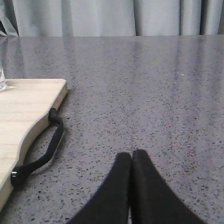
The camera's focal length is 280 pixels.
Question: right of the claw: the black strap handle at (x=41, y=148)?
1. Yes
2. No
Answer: 2

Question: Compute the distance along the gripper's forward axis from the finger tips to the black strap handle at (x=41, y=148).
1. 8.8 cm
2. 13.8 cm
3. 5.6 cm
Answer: 2

